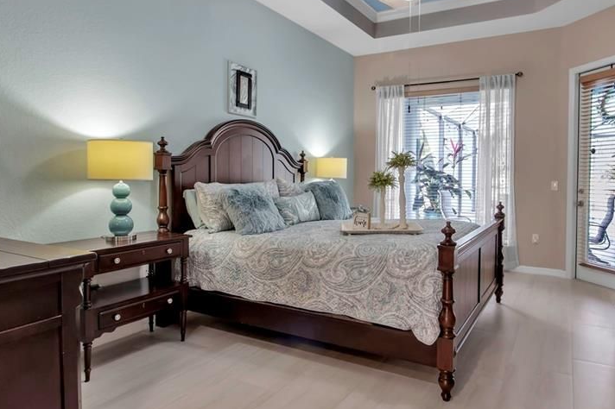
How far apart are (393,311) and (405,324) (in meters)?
0.10

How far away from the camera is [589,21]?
158 inches

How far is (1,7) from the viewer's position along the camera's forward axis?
247 cm

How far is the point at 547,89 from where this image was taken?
450 cm

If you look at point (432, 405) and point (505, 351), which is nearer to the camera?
point (432, 405)

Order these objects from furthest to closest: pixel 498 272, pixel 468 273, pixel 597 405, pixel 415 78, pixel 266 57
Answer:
pixel 415 78 > pixel 266 57 > pixel 498 272 > pixel 468 273 > pixel 597 405

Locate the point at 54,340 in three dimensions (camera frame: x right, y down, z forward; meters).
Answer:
(-0.72, 0.39, 1.29)

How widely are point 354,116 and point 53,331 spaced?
5.24 metres

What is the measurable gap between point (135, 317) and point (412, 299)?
69.5 inches

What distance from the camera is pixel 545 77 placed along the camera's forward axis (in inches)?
177

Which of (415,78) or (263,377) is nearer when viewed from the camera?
(263,377)

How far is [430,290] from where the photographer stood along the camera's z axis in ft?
7.16

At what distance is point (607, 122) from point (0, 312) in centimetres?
505

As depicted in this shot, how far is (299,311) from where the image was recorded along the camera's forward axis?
8.95 feet

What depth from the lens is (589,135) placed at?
4195mm

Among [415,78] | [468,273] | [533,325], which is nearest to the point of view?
[468,273]

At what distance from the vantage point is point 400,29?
16.4ft

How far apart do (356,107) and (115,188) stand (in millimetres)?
3993

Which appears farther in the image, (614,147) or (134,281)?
(614,147)

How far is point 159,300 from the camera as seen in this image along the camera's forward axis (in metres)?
2.92

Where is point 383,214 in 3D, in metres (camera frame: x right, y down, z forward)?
(0.59, 0.07, 3.05)

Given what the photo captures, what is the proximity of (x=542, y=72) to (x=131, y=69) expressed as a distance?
14.3 feet

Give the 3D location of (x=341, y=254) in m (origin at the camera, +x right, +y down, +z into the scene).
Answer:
(0.22, 0.30, 2.51)
